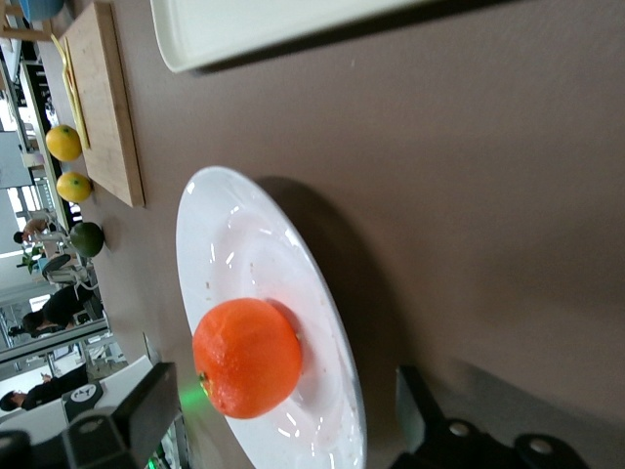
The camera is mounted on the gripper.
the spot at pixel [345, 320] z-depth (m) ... 0.214
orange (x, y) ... [247, 359]
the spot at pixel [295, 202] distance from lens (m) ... 0.226
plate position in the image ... [323, 392]
